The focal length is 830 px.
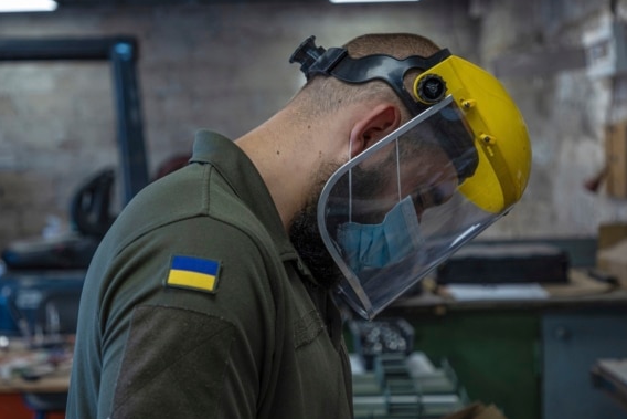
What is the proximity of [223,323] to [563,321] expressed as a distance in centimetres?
303

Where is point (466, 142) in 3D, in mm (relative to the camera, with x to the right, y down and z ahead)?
(227, -100, 1245)

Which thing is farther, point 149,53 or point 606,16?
point 149,53

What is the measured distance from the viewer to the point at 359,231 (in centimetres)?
123

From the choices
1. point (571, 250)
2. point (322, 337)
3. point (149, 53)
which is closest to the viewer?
point (322, 337)

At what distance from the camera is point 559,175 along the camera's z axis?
5380 millimetres

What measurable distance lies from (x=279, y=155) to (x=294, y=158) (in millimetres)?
21

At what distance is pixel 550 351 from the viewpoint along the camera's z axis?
145 inches

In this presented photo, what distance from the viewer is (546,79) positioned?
18.3 feet

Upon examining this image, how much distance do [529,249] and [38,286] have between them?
2.47m

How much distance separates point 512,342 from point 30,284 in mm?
2420

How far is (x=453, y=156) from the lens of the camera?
4.11 ft

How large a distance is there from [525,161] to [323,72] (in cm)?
34

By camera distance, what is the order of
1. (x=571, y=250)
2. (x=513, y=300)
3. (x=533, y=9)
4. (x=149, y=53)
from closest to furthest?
(x=513, y=300), (x=571, y=250), (x=533, y=9), (x=149, y=53)

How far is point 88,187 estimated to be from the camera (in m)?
4.71

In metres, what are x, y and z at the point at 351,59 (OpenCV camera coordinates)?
(0.06, -0.22, 1.21)

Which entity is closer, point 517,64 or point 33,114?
point 517,64

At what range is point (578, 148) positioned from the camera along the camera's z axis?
16.4 ft

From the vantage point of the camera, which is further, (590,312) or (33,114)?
(33,114)

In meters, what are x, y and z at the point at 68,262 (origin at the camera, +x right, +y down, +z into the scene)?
(-1.33, 0.29, 4.52)

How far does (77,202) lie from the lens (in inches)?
183

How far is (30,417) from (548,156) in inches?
143

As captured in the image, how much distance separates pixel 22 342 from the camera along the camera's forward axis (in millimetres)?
3551
